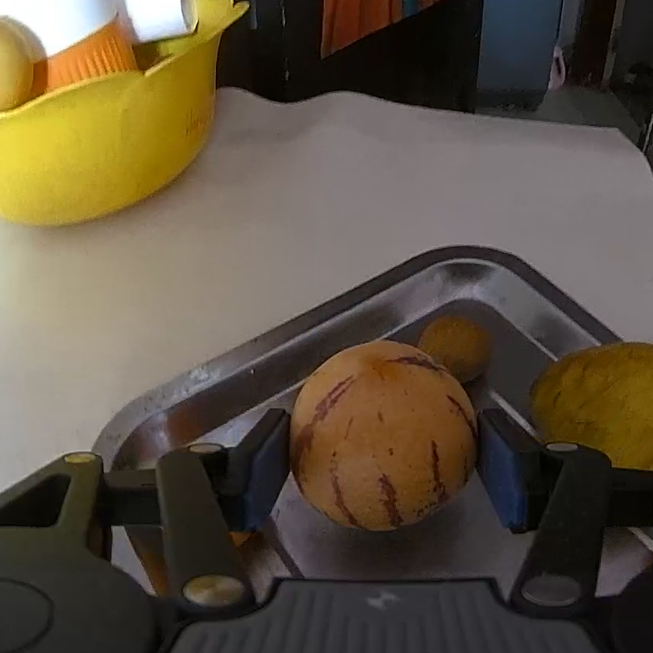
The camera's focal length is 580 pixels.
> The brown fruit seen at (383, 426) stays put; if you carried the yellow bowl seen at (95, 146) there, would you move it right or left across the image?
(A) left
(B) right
B
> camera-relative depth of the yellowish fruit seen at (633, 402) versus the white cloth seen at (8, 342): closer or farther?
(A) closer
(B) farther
A
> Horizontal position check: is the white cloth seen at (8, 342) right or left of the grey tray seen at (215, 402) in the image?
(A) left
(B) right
A
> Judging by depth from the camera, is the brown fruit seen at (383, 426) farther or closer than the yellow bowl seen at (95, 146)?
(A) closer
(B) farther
A
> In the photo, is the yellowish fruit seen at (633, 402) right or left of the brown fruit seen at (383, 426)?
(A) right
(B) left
A
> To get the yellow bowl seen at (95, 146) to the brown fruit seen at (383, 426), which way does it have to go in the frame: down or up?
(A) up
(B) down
B
